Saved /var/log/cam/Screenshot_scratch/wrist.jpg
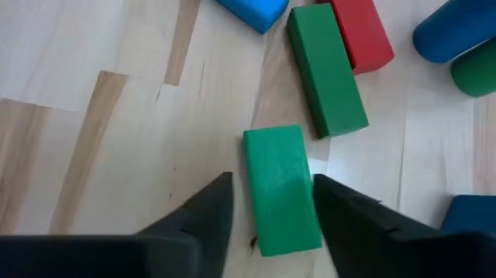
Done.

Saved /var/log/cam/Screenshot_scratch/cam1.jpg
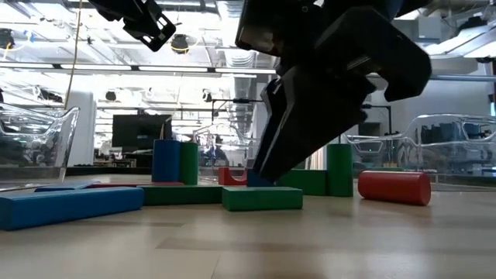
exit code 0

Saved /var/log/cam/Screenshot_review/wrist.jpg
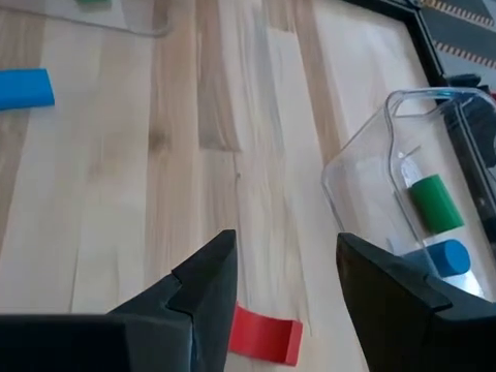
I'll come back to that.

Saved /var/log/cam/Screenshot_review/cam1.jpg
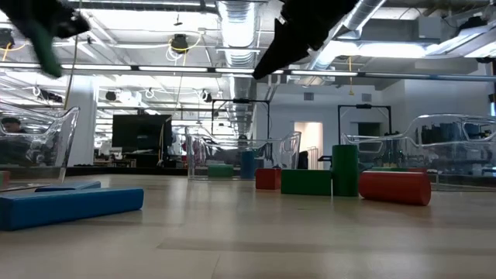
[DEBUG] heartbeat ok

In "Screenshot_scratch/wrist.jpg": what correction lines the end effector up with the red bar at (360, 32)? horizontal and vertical 4.8 centimetres right; 6.3 centimetres up
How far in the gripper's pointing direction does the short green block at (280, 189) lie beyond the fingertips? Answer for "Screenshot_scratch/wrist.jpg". 0.9 centimetres
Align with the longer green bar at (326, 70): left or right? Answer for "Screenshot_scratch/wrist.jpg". Right
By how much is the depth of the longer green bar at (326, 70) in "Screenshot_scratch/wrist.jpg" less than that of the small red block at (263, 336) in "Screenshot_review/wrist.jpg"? 10.8 centimetres
